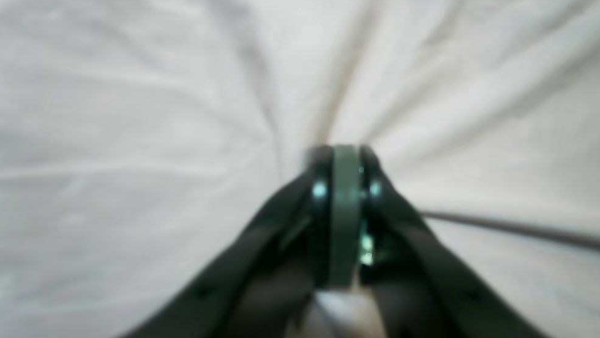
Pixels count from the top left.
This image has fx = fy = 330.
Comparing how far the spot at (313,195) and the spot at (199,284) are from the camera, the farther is the spot at (313,195).
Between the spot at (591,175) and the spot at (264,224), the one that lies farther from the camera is the spot at (591,175).
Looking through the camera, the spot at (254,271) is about 7.2 centimeters away.
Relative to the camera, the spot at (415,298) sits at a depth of 7.1 centimeters.
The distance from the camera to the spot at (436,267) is 6.7 centimeters.
